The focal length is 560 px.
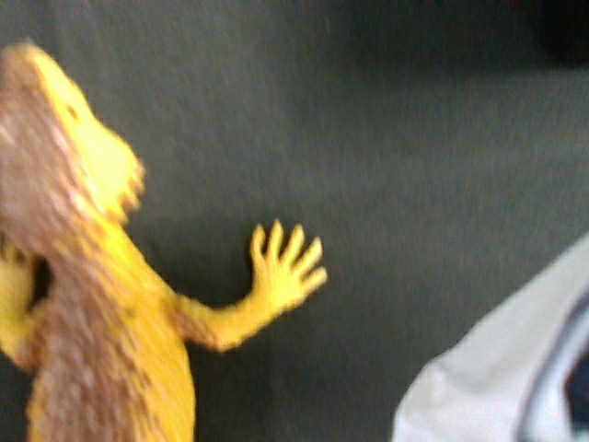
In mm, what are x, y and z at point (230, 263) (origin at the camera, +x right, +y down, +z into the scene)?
(-19, 12, 167)

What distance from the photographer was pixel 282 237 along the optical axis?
0.17m

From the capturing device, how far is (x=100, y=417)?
134 mm

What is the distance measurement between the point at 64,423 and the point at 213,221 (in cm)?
6.5

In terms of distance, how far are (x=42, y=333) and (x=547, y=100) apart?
0.497 feet

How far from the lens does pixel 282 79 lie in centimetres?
16.4

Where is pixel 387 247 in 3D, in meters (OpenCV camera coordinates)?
(0.027, 0.007, 0.166)

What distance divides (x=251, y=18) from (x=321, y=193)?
0.06 m

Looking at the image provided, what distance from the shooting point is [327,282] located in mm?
166

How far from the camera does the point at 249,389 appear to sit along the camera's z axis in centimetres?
16.8

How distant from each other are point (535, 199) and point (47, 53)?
0.15 meters

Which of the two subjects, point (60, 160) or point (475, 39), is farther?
point (475, 39)

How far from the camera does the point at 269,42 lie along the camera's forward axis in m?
0.16

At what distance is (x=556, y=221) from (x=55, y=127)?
0.14 m

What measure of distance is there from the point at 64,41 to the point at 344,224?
0.10m

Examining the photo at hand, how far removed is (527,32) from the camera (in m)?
0.16

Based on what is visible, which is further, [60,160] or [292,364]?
[292,364]

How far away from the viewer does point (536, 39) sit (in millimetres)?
162

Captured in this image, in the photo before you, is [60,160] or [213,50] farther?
[213,50]

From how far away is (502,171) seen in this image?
6.46 inches

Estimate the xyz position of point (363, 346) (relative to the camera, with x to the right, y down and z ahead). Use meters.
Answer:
(0.020, 0.037, 0.167)
